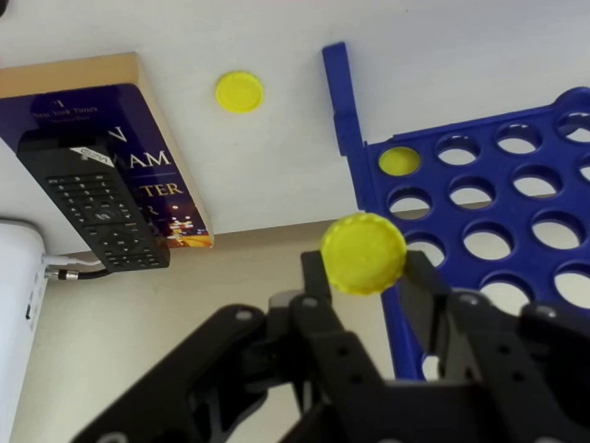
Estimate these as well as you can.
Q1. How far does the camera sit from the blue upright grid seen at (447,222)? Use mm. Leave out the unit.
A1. 243

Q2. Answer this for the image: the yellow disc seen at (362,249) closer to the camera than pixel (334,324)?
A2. No.

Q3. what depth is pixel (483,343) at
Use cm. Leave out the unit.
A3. 10

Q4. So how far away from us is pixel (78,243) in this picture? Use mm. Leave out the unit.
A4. 443

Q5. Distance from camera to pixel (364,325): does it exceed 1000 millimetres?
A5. No.

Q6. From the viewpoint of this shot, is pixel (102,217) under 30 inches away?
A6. Yes.

